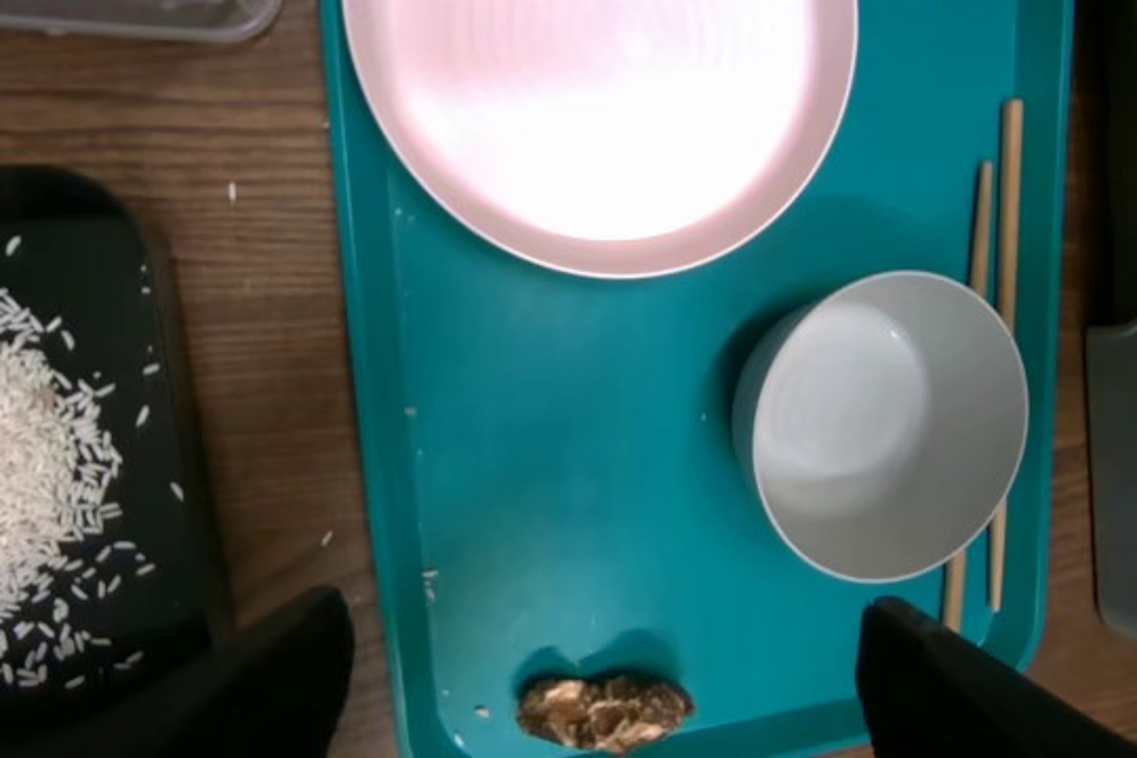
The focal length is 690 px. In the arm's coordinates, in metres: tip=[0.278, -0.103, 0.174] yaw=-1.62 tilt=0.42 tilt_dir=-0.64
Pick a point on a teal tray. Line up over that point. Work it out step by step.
Teal tray: pixel (561, 493)
Where the gripper would land: (495, 416)
Error right in the picture ≈ 0.027 m
Error up in the picture ≈ -0.033 m
Picture right, in the arm's axes = (cos(yaw), sin(yaw)) = (cos(-1.62), sin(-1.62)) = (-0.049, -0.999)
Picture up, in the arm's axes = (-sin(yaw), cos(yaw)) = (0.999, -0.049)
Move = error right · picture right + error up · picture up = 0.027 · (-0.049, -0.999) + (-0.033) · (0.999, -0.049) = (-0.034, -0.025) m
Target = tip + move = (0.278, -0.103) + (-0.034, -0.025) = (0.244, -0.128) m
Distance to move = √((-0.034)² + (-0.025)²) = 0.042 m
Lined up before the move (within 0.02 m)? 0.042 ≥ 0.02, so no
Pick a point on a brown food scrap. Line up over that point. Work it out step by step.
Brown food scrap: pixel (617, 714)
Where the gripper would land: (495, 416)
Error right in the picture ≈ 0.046 m
Error up in the picture ≈ -0.121 m
Picture right, in the arm's axes = (cos(yaw), sin(yaw)) = (cos(-1.62), sin(-1.62)) = (-0.049, -0.999)
Picture up, in the arm's axes = (-sin(yaw), cos(yaw)) = (0.999, -0.049)
Move = error right · picture right + error up · picture up = 0.046 · (-0.049, -0.999) + (-0.121) · (0.999, -0.049) = (-0.123, -0.040) m
Target = tip + move = (0.278, -0.103) + (-0.123, -0.040) = (0.155, -0.143) m
Distance to move = √((-0.123)² + (-0.040)²) = 0.129 m
Lined up before the move (within 0.02 m)? 0.129 ≥ 0.02, so no
